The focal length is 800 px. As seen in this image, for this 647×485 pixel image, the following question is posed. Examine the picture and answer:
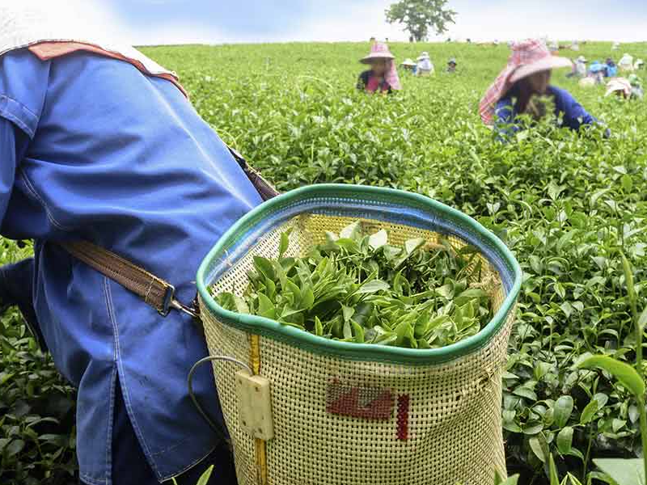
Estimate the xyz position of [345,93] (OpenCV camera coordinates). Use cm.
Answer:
(21, -135, 722)

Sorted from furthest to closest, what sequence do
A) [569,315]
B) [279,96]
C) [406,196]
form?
[279,96], [569,315], [406,196]

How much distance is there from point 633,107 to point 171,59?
443 inches

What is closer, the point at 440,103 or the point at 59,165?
the point at 59,165

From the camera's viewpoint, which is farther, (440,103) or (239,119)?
(440,103)

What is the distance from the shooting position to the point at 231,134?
4467mm

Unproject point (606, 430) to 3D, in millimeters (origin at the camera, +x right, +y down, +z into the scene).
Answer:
(714, 474, 1988)

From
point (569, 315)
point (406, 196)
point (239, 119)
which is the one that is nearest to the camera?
point (406, 196)

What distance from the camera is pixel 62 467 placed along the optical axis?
2.06 m

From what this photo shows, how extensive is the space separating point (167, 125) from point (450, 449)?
86cm

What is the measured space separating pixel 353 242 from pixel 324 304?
219 millimetres

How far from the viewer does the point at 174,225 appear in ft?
5.00

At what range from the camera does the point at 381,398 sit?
3.90 feet

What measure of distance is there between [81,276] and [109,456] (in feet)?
1.13

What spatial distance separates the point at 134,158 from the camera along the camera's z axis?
1587 mm

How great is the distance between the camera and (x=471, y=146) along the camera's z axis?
3.87m

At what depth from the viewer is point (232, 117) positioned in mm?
4929

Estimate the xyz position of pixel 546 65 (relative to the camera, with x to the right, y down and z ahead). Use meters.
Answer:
(1.53, -1.21, 5.36)

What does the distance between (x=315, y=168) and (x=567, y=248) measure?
1.50 metres

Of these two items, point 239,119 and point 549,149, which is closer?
point 549,149

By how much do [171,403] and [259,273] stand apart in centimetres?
29

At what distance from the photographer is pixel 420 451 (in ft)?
4.05

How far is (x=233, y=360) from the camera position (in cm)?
129
